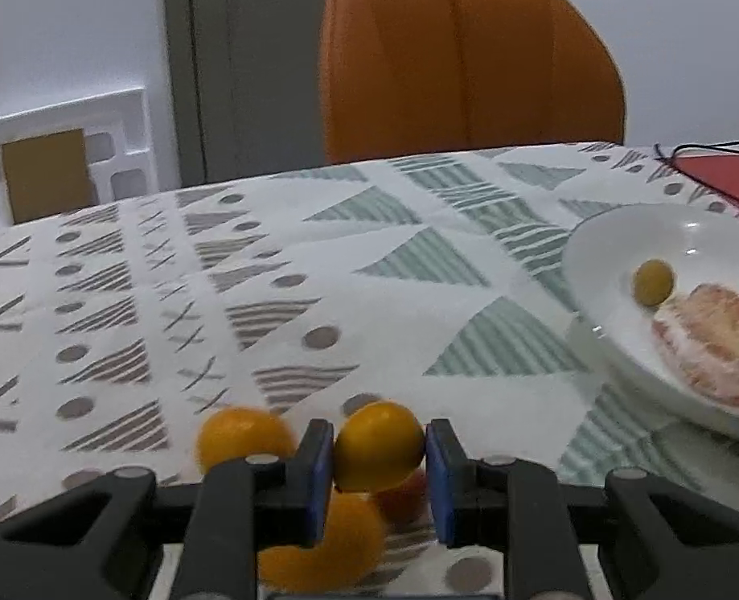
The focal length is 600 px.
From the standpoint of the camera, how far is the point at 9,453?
0.745 feet

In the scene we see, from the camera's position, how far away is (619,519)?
0.09 m

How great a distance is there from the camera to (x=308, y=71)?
63.28 inches

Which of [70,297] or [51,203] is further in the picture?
[51,203]

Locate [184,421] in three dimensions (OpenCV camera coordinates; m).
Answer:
(-0.081, 0.053, 0.250)

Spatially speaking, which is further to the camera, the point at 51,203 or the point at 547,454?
the point at 51,203

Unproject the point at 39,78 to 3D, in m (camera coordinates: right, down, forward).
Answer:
(-0.880, -0.584, 1.340)

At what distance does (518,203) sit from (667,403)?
0.735ft

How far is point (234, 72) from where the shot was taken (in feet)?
5.03

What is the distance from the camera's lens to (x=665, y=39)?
1.01 metres

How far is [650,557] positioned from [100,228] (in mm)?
417

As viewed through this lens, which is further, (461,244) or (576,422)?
(461,244)

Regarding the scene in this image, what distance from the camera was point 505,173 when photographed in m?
0.48

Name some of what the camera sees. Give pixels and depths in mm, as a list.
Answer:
- small orange [378, 448]: 134 mm

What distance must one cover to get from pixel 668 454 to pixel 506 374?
8.7 cm

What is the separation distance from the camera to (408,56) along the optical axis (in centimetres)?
70.8

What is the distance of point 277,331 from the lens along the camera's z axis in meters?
0.30

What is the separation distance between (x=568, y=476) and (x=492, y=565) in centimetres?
5.3
